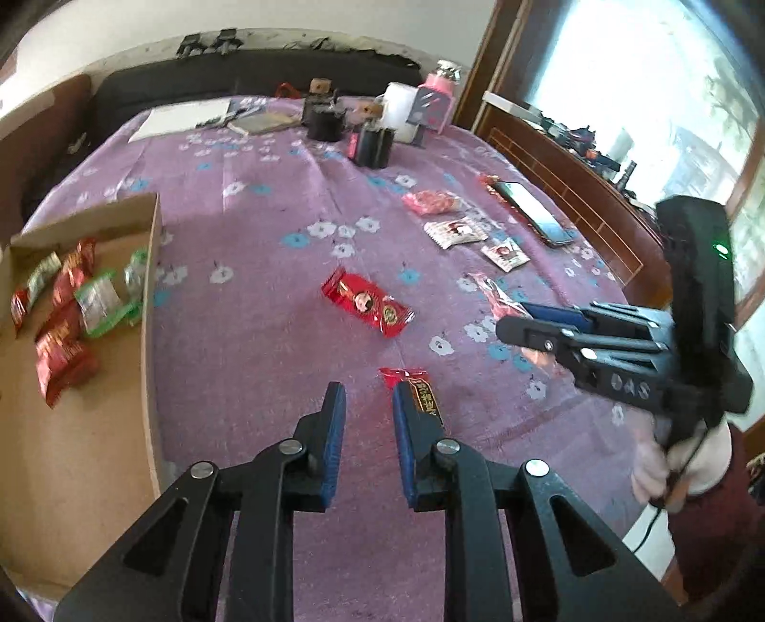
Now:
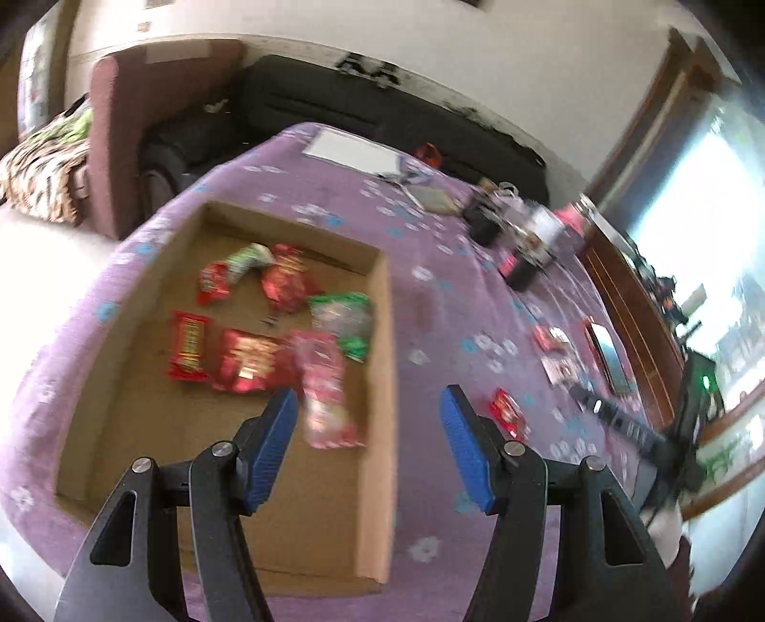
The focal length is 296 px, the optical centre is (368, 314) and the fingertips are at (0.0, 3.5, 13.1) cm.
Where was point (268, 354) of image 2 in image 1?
[46, 355]
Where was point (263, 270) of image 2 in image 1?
[56, 277]
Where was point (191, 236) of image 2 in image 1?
[7, 280]
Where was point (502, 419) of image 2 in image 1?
[356, 310]
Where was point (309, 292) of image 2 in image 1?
[85, 279]
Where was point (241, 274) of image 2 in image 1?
[36, 291]
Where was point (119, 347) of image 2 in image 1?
out of view
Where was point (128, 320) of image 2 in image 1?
out of view
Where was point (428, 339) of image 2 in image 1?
[238, 251]
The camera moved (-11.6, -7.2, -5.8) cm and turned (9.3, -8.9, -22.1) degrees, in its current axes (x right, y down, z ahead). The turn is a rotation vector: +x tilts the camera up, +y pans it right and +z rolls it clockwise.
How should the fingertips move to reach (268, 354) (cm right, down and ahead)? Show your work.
Same point in image 1: (46, 355)
Lens distortion: too large to triangulate
Estimated depth ≈ 20.0 cm
Right of the camera ≈ -7.1 cm
Down from the camera ≈ 2.8 cm
From the fingertips = (right, down, depth) - fingertips = (-7.1, 2.8, 20.0) - (0.0, 3.5, 13.1) = (-7.1, -0.7, 6.9) cm
If I closed now, would that point be between the fingertips? no
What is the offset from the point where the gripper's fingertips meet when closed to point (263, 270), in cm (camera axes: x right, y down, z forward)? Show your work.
Same point in image 1: (56, 277)
Lens distortion: too large to triangulate
Estimated depth ≈ 26.4 cm
Right of the camera ≈ -9.9 cm
Down from the camera ≈ -4.1 cm
From the fingertips = (right, down, depth) - fingertips = (-9.9, -4.1, 26.4) - (0.0, 3.5, 13.1) = (-9.9, -7.6, 13.3) cm
If I closed now, would that point be between the fingertips? no
